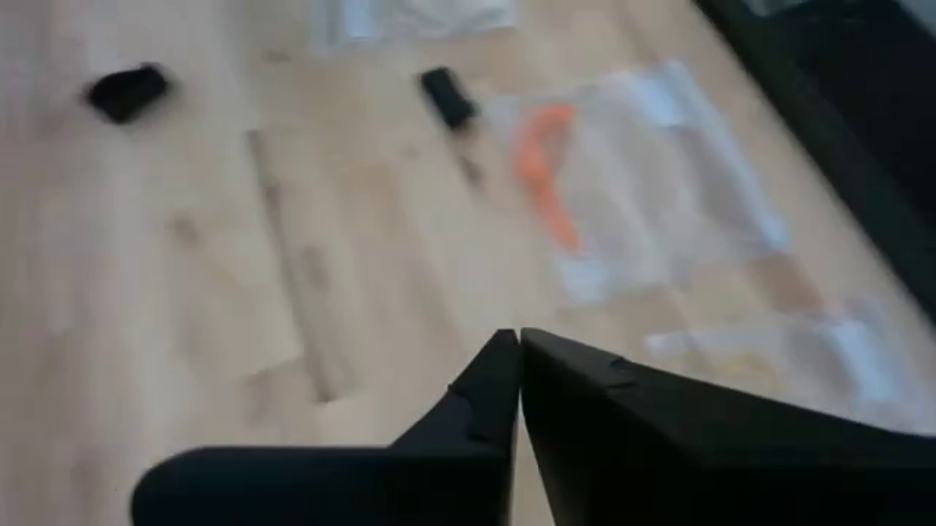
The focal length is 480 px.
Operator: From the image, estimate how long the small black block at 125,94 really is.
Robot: Best guess, 4.9 cm.
